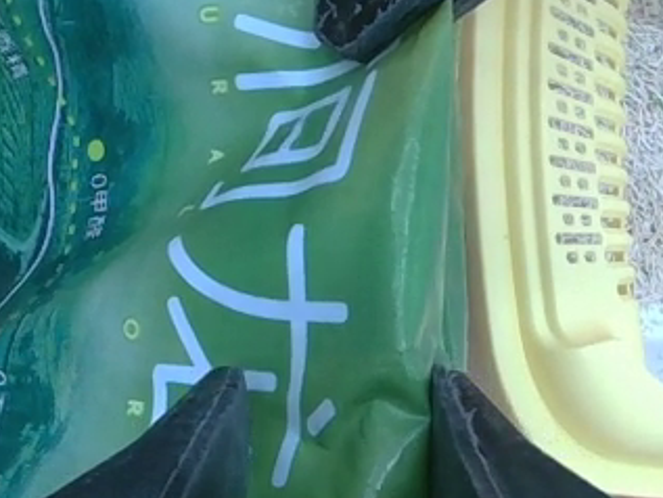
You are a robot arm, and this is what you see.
Compare the depth of the spot at pixel [95, 363] and the spot at pixel [597, 164]; which is closer to the camera? Reply in plain English. The spot at pixel [95, 363] is closer to the camera.
Of the spot at pixel [34, 409] and the spot at pixel [611, 97], which sits deeper in the scene? Reply in plain English. The more distant is the spot at pixel [611, 97].
Guess how far the spot at pixel [346, 28] is from the lens. A rough figure will do. Reply in plain English. 15 centimetres or so.
Need depth of the spot at pixel [599, 304] from the camera. A rough figure will do. Reply in plain English. Depth: 30 centimetres.
How far is the spot at pixel [166, 264] from me, looking through this camera? A rough figure will do. Reply in plain English. 16 centimetres, roughly.
The spot at pixel [95, 363] and the spot at pixel [611, 97]: distance? A rough figure will do. Reply in plain English. Around 24 centimetres, point to point.
In three-dimensional space, how far apart are the spot at pixel [597, 164] and the spot at pixel [166, 264]? A rough figure will do. Reply in plain English. Around 20 centimetres, point to point.
